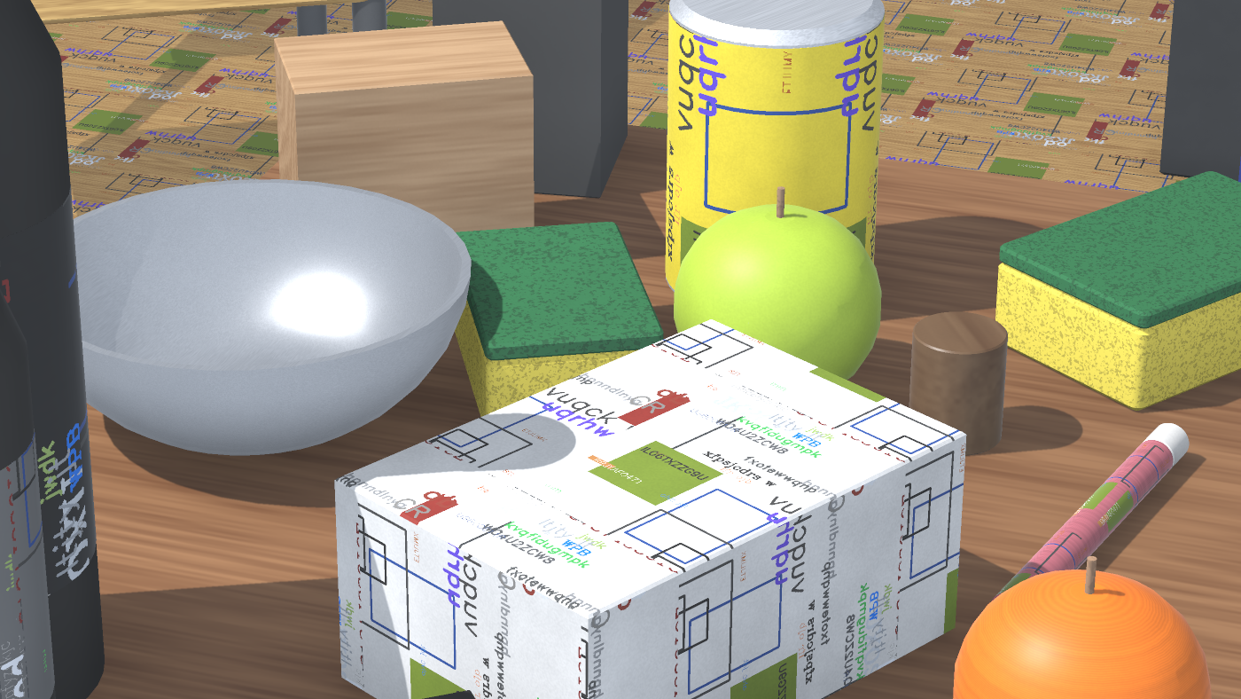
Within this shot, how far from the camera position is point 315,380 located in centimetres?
103.5

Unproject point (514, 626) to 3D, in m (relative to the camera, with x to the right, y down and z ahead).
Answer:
(-0.028, 0.074, 0.894)

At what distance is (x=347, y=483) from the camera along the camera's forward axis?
3.057ft

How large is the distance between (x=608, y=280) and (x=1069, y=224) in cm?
16.5

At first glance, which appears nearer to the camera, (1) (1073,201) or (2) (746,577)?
(2) (746,577)

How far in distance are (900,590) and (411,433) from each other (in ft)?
0.673

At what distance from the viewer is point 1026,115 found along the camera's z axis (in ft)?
11.905

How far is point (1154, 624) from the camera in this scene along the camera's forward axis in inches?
34.66

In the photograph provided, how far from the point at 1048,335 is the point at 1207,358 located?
0.176 feet

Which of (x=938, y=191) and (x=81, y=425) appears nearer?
(x=81, y=425)

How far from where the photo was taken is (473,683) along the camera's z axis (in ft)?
3.005

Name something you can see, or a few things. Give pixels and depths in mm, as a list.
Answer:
- bowl (261, 308): 1153 mm

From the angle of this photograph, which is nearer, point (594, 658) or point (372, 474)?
point (594, 658)

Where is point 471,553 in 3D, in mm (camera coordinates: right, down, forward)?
(-40, 54, 899)

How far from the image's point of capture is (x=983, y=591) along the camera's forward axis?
1.011 m

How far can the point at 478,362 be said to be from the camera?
1.102 metres

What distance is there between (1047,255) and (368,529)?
1.016 ft

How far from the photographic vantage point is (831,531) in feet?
3.055
